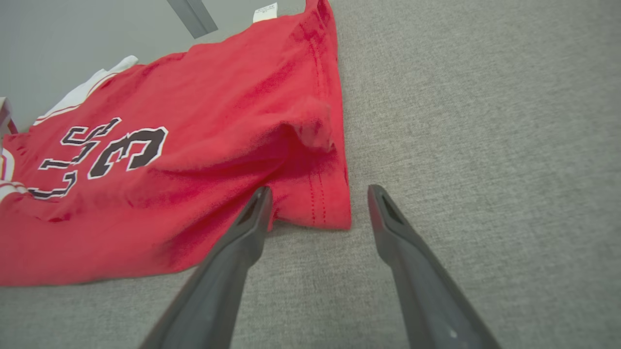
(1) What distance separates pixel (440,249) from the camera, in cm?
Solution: Approximately 10.5 centimeters.
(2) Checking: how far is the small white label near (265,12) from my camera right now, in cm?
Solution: Approximately 26.3 centimeters.
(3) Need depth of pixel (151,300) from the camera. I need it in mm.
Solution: Approximately 133 millimeters.
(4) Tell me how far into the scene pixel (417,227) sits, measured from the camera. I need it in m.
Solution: Approximately 0.111 meters.
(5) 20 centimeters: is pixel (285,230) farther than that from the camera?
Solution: No.
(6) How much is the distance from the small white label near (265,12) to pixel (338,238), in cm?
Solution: Approximately 26.4 centimeters.
